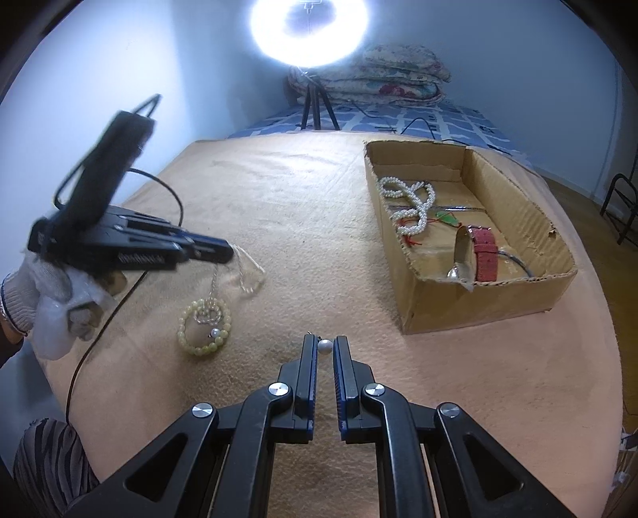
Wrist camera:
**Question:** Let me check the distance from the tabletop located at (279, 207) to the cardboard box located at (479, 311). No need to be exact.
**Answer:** 11 in

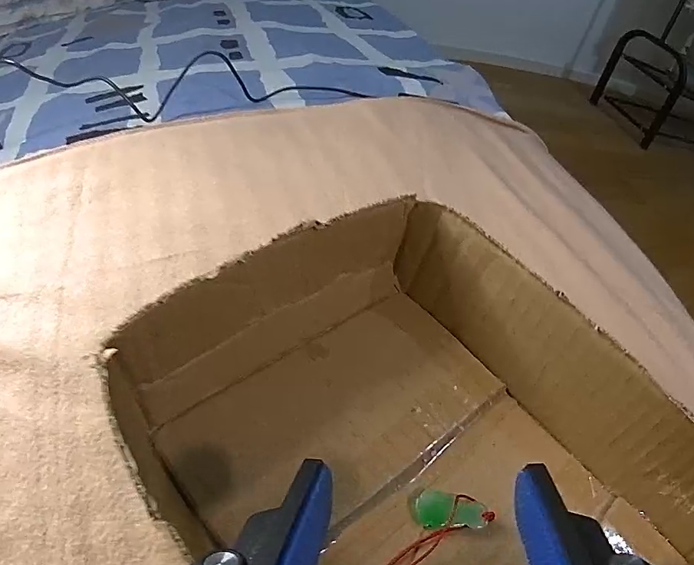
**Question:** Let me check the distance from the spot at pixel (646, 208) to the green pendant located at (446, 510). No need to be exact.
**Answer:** 49 in

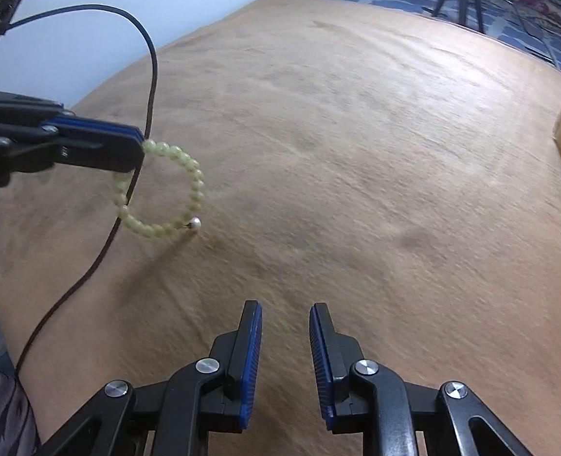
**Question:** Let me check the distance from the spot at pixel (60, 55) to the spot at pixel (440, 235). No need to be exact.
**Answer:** 22 in

